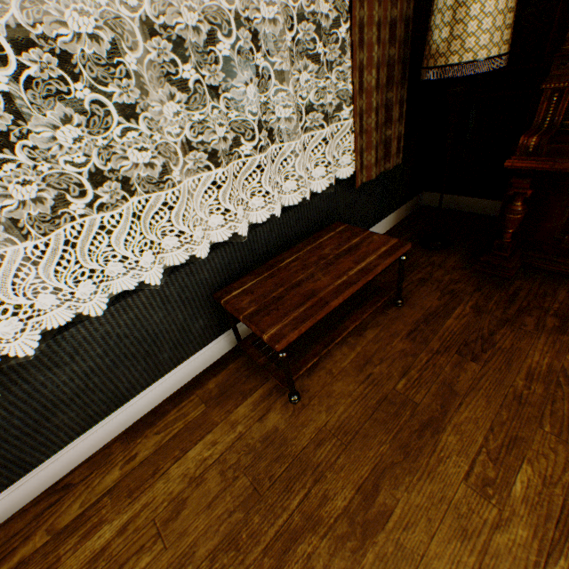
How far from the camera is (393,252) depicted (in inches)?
72.0

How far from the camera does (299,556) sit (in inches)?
46.3

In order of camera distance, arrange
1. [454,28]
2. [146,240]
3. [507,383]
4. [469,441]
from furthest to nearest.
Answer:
[146,240]
[454,28]
[507,383]
[469,441]

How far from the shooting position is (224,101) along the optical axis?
1868 millimetres

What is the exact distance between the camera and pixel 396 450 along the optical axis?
4.66 feet

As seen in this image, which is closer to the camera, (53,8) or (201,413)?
(53,8)

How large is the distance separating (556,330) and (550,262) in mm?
677

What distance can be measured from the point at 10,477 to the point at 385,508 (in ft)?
6.00

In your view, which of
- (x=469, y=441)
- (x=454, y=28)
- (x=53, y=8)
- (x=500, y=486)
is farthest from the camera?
(x=454, y=28)

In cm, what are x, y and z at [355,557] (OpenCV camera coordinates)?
(28, 110, 114)

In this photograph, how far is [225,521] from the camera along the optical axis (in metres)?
1.31

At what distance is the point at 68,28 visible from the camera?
1.12 meters

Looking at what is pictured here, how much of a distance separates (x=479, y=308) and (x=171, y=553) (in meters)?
2.31

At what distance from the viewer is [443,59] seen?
1.84m

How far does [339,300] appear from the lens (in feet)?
5.16

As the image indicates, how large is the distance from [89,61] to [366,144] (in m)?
1.83

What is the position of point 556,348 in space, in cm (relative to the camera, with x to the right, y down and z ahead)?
(164, 38, 171)

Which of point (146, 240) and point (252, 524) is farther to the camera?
point (146, 240)

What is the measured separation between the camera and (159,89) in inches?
53.9

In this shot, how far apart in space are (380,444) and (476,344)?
93 cm

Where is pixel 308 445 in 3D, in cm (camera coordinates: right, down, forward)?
(13, 86, 151)

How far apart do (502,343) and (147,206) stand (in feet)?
23.4
